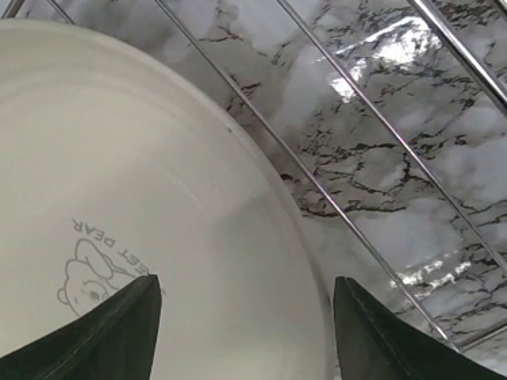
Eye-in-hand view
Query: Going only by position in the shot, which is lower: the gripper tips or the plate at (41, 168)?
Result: the gripper tips
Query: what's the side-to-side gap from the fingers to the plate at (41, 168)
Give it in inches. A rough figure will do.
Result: left by 3 inches
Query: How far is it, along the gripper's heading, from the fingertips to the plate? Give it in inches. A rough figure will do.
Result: 3 inches
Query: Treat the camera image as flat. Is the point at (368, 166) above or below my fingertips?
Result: above
